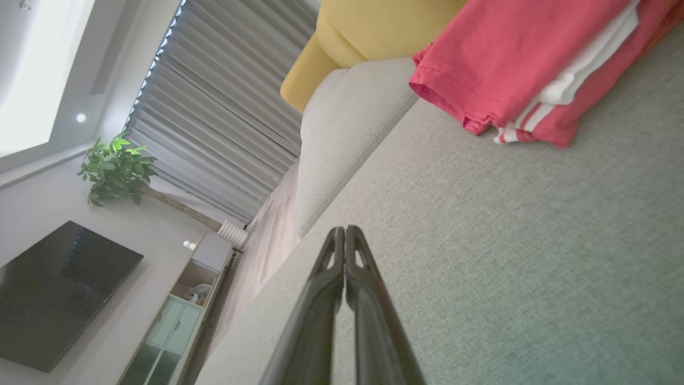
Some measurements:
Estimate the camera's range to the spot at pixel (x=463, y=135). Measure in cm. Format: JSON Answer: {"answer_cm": 23.4}
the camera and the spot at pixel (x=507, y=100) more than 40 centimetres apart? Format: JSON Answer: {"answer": false}
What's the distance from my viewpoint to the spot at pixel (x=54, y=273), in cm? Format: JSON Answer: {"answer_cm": 195.0}
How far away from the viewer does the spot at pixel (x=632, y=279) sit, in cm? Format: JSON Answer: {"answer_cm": 10.3}
